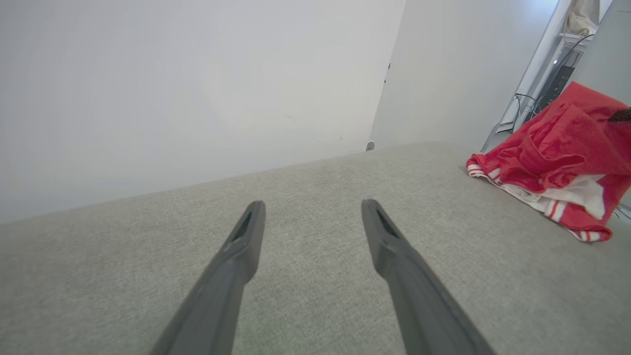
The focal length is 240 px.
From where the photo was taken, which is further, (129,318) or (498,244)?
(498,244)

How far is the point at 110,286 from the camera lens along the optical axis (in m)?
0.159

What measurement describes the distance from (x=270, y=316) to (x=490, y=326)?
15.0cm

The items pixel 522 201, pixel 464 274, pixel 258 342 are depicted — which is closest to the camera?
pixel 258 342

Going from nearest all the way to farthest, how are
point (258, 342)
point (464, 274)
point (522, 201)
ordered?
point (258, 342), point (464, 274), point (522, 201)

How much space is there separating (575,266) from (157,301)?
0.363m

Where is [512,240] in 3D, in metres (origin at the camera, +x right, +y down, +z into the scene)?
(0.203, 0.072, 0.235)

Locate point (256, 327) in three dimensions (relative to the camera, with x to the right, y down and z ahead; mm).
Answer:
(-34, 96, 145)

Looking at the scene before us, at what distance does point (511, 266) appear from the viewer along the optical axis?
0.679 ft

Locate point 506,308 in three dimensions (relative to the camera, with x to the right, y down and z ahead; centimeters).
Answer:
(14.5, 10.4, 17.1)

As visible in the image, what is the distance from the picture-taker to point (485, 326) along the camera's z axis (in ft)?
0.516

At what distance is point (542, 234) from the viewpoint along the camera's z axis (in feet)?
0.817

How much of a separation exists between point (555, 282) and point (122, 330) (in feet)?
1.091

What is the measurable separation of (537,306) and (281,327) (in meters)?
0.197

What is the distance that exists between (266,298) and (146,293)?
0.080 m

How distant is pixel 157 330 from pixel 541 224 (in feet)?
1.249

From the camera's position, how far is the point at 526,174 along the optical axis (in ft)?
1.108

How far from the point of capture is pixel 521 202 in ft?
0.977

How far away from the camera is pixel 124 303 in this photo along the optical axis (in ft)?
0.495

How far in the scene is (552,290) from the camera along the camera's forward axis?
0.625 ft

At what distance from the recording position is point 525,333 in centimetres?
15.7

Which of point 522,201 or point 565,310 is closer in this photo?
point 565,310
